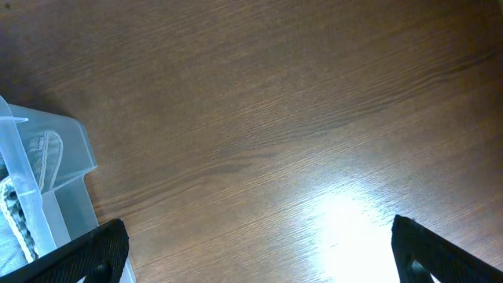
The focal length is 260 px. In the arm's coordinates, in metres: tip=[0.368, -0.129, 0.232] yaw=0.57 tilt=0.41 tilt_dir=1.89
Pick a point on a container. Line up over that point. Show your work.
Container: pixel (58, 211)
Where the gripper would land: (230, 161)
Offset right in the picture ≈ -0.146 m
Offset up in the picture ≈ -0.028 m
Picture right, in the arm's axes = (cos(yaw), sin(yaw)) = (cos(0.57), sin(0.57)) = (0.842, 0.540)
Picture up, in the arm's axes = (-sin(yaw), cos(yaw)) = (-0.540, 0.842)
Move = offset right * picture right + offset up * picture up = -0.146 * (0.842, 0.540) + (-0.028) * (-0.540, 0.842) = (-0.108, -0.102) m
Goal = tip + move = (0.368, -0.129) + (-0.108, -0.102) = (0.260, -0.231) m
Length of the move = sqrt((-0.108)^2 + (-0.102)^2) = 0.149 m
Lined up before the move (within 0.02 m)? 0.149 >= 0.02, so no
